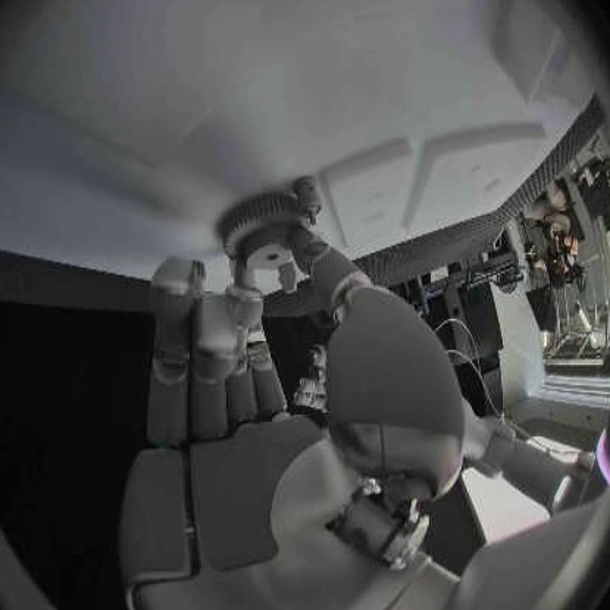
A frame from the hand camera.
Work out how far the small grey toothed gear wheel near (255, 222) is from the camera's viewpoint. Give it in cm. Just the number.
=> 10.3
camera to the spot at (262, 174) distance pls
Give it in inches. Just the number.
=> 3.5
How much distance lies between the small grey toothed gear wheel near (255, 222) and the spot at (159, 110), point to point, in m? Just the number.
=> 0.068
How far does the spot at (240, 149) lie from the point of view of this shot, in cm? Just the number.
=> 7.1
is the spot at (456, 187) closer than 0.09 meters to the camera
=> no
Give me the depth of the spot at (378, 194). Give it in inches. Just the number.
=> 4.5
